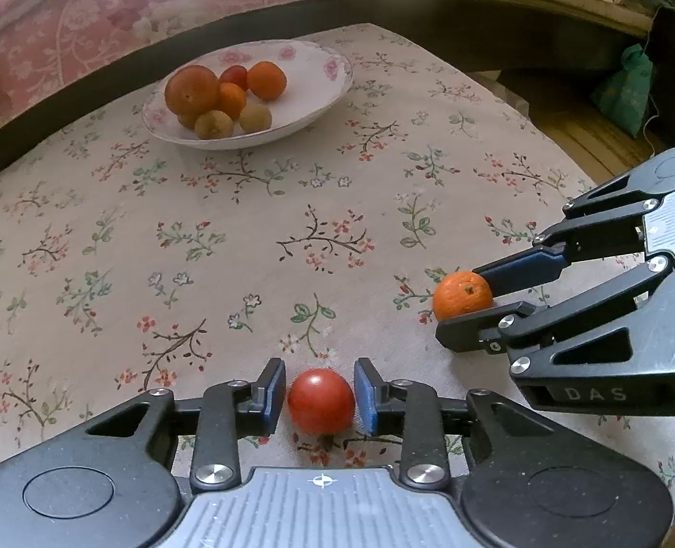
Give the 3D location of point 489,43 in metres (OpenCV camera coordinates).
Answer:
(0.278, -0.416, 0.507)

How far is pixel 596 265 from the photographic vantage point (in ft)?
0.666

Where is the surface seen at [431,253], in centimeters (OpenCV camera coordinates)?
(5.6, -1.2, 20.9)

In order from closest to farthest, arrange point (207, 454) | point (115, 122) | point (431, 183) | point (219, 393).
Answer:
point (207, 454) → point (219, 393) → point (431, 183) → point (115, 122)

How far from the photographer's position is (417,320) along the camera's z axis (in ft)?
0.613

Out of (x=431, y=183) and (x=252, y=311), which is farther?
(x=431, y=183)

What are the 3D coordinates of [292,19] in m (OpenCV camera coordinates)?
(-0.051, -0.312, 0.356)

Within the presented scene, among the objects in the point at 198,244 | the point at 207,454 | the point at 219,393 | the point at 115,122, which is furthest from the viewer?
the point at 115,122

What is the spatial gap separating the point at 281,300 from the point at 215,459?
0.432 ft

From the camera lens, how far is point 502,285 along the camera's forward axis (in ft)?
0.569

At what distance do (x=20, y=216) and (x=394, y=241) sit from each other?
33.0 cm

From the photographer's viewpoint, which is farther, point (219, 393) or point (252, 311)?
point (252, 311)

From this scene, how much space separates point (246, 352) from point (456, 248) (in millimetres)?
137

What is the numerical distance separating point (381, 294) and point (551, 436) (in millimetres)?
136

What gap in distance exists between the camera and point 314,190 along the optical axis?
9.37 inches

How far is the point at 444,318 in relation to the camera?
0.555 feet

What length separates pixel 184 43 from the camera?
1.041 ft

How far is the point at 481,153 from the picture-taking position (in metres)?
0.259

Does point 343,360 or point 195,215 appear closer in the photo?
point 343,360

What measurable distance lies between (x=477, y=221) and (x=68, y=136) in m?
0.419

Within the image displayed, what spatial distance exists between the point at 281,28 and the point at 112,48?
0.660ft

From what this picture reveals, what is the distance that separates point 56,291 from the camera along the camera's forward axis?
0.631 ft

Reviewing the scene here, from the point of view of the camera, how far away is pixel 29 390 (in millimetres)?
152
